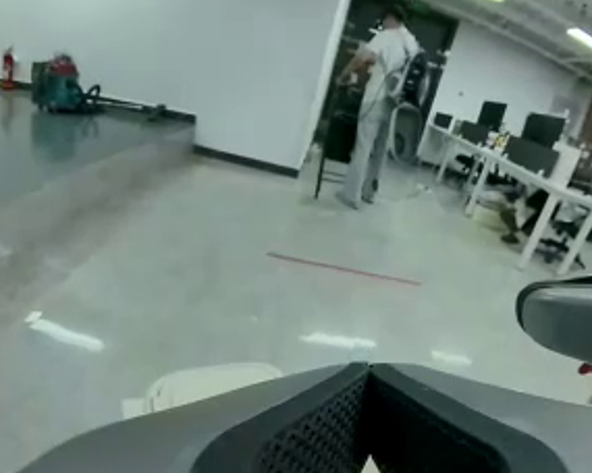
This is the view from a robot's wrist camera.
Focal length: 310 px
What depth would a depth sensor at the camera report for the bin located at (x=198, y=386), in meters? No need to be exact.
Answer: 0.6 meters.
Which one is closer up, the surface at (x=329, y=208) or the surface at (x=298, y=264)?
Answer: The surface at (x=298, y=264).
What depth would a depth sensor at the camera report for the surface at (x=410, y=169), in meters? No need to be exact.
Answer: 4.4 meters.
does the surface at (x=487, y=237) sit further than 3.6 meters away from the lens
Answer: No.
